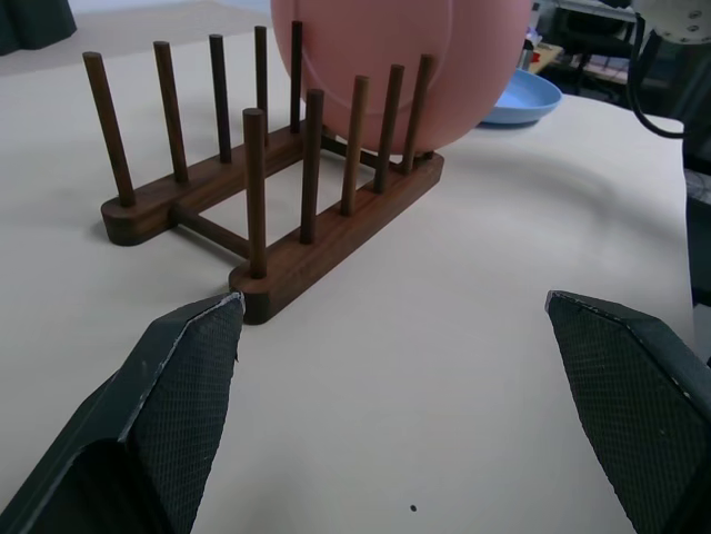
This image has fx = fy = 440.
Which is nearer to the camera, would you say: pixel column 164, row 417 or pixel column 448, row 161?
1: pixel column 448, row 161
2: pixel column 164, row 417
2

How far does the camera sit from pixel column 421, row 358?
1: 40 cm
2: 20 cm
2

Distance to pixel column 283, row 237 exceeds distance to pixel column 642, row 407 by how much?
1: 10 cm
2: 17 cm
2

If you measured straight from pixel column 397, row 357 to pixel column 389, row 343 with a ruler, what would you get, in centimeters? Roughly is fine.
1 cm

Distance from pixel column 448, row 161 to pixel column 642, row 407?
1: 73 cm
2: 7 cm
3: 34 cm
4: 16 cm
3

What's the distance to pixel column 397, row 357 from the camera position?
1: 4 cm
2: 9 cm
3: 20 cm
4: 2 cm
3

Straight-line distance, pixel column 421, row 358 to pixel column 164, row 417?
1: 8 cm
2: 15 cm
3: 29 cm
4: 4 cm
2

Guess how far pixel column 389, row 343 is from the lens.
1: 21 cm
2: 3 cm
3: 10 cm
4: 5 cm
1

